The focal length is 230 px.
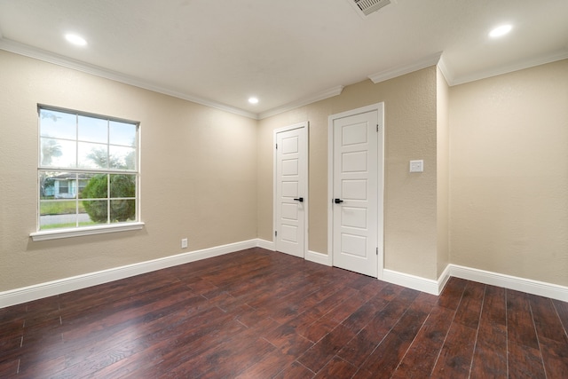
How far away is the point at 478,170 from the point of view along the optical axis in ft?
9.77

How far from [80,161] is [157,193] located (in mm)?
937

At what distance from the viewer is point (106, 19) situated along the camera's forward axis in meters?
2.09

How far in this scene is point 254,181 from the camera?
471 cm

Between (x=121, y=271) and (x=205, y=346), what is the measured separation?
6.52ft

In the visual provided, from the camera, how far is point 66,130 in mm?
2789

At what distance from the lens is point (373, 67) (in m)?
2.89

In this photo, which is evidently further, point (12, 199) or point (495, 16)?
point (12, 199)

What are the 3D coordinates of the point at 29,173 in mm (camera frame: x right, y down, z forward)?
(-2728, -171, 2520)

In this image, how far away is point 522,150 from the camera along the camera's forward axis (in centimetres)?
271

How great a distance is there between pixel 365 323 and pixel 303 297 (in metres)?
0.70

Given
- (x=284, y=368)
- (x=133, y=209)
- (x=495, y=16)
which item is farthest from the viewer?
(x=133, y=209)

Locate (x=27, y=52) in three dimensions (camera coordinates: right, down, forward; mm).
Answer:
(-2700, -1441, 2477)

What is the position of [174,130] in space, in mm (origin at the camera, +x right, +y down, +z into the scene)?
(-1676, -896, 3592)

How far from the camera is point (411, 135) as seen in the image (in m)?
2.82

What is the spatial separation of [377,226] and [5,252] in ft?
13.5

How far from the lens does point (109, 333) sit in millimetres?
1945

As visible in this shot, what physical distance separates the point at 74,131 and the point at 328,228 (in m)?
3.54

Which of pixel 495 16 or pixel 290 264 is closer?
pixel 495 16

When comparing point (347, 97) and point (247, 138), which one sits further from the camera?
point (247, 138)

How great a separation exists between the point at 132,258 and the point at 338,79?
3.72 m

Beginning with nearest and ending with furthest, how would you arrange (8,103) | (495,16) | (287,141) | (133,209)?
(495,16) → (8,103) → (133,209) → (287,141)

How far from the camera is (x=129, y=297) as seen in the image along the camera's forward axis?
256 centimetres
